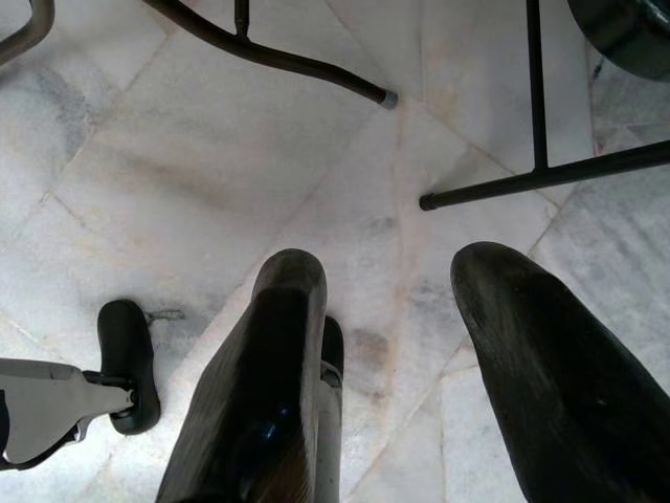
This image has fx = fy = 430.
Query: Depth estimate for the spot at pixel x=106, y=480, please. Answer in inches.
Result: around 24.6 in
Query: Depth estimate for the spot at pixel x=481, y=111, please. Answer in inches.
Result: around 26.0 in
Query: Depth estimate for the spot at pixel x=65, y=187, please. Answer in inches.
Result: around 25.5 in
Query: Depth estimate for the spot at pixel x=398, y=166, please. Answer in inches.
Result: around 25.7 in
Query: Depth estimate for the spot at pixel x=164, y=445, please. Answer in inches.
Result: around 24.7 in
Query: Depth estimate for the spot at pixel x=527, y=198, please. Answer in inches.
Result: around 25.8 in
